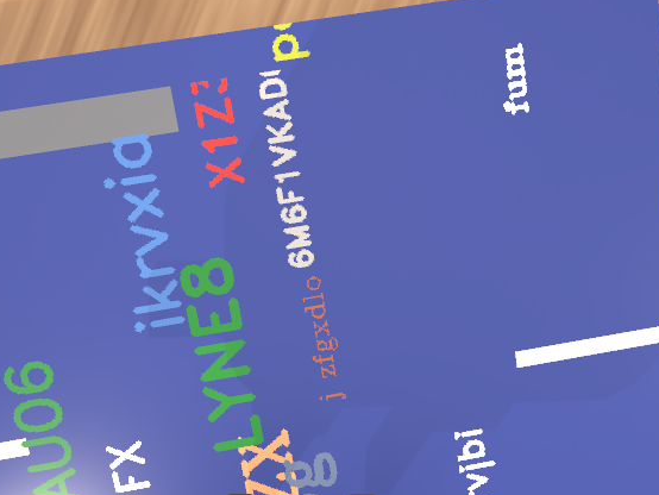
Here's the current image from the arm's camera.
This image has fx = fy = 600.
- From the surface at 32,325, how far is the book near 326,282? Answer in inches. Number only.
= 2.5
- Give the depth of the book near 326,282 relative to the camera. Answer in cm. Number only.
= 13.1
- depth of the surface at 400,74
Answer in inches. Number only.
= 5.0
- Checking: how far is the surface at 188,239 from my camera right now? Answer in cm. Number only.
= 12.8
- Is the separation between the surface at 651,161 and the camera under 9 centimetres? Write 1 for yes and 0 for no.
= 0
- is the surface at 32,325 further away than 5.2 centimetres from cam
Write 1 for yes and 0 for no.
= 1
